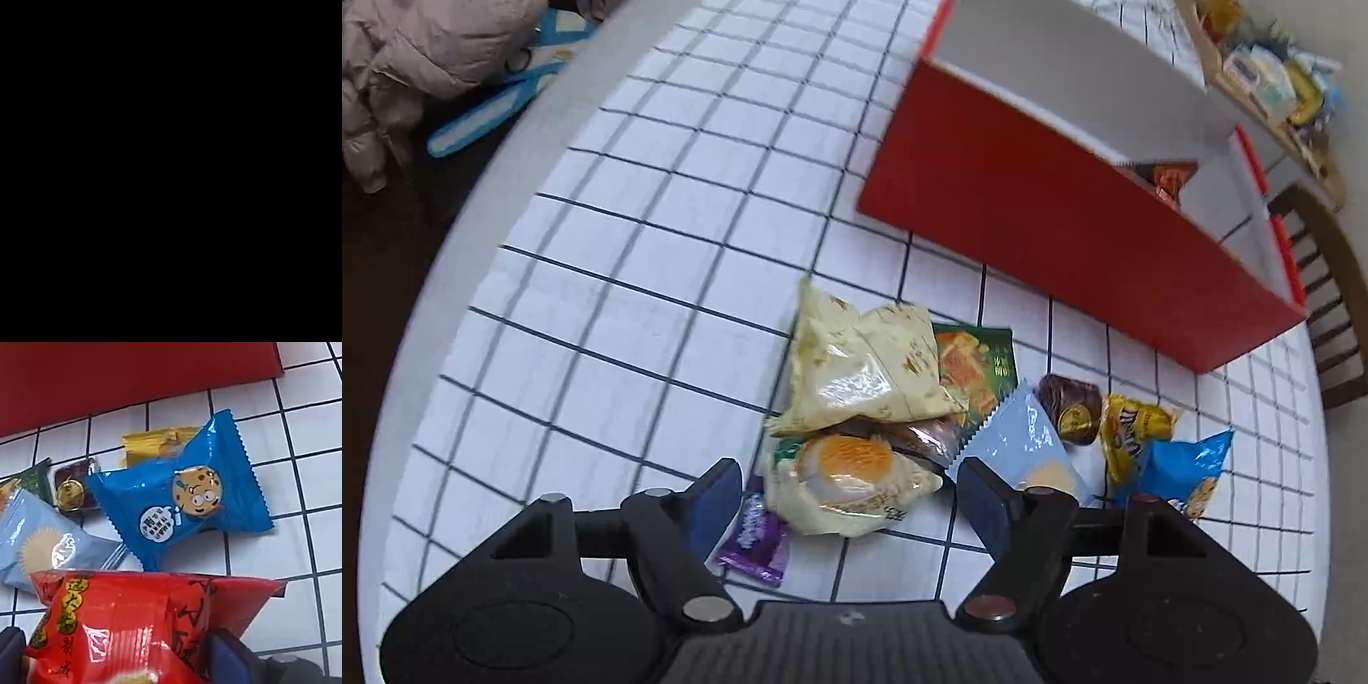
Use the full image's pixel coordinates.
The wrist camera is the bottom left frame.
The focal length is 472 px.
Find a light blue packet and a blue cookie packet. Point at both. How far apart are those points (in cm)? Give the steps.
Light blue packet: pixel (43, 550), depth: about 28.1 cm
Blue cookie packet: pixel (182, 502), depth: about 24.1 cm
Difference in the image plane: about 8.2 cm
Depth difference = 28.1 - 24.1 = 4.0 cm
Total distance = sqrt(difference in the image plane^2 + depth difference^2) = sqrt(8.2^2 + 4.0^2) = 9.1 cm
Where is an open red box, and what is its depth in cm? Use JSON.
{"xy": [103, 357], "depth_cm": 29.5}
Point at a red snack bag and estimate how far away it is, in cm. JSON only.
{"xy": [129, 666], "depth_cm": 11.9}
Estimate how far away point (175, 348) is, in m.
0.28
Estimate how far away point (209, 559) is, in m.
0.26
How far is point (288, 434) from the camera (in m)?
0.28
